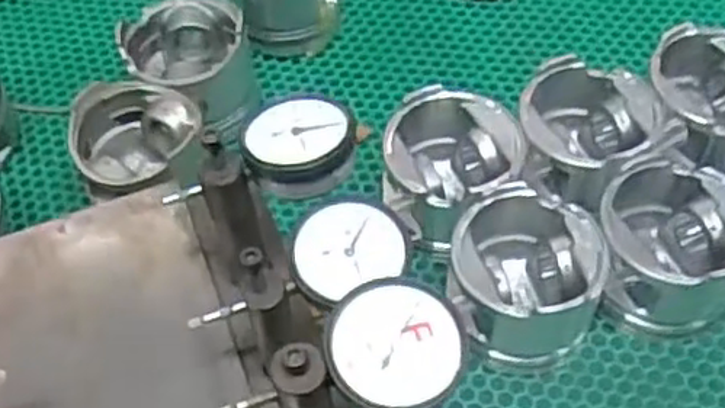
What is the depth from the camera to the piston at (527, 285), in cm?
58.6
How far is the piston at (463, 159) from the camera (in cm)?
64.3
